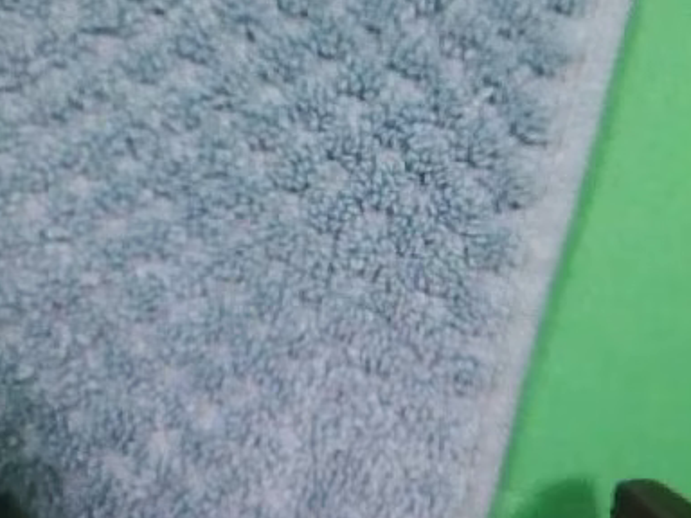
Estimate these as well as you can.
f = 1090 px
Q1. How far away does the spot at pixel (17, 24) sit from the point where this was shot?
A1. 9.6 centimeters

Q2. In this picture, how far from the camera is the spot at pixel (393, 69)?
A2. 10.1 centimeters

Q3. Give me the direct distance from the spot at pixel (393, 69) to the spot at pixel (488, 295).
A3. 2.3 centimeters

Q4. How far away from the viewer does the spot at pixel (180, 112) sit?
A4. 9.9 centimeters

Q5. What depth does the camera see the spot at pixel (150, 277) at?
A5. 10.0 centimeters

